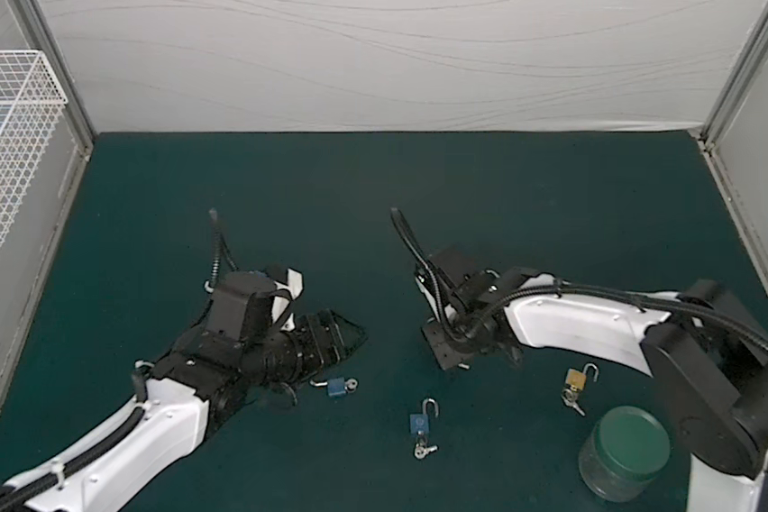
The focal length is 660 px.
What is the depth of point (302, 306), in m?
0.826
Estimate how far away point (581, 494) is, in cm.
83.8
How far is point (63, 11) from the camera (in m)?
1.056
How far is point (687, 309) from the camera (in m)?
0.553
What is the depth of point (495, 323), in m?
0.699
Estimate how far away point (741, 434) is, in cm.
49.4
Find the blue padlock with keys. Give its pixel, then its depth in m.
(419, 424), 0.883 m
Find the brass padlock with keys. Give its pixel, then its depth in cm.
(576, 379), 92.6 cm
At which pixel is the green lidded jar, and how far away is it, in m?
(628, 444), 0.769 m
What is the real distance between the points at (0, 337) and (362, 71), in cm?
71.1
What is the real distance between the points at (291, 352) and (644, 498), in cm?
48.0
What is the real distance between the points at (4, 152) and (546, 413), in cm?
75.0
